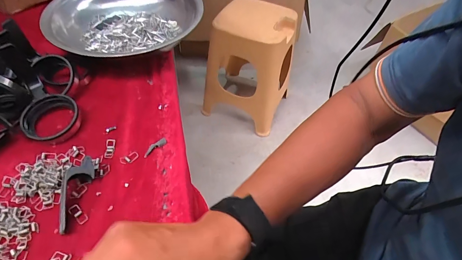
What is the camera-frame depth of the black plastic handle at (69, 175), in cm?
32.7
